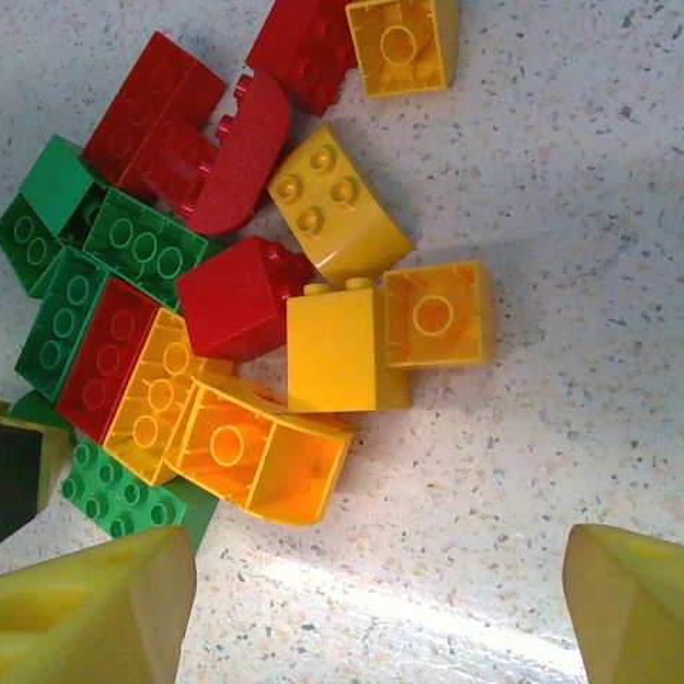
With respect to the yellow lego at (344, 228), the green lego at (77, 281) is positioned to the left in the frame.
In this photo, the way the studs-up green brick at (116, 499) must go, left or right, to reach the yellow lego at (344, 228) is right.
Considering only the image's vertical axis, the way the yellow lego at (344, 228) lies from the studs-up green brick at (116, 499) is up.
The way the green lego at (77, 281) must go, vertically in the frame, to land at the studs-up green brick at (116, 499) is down.
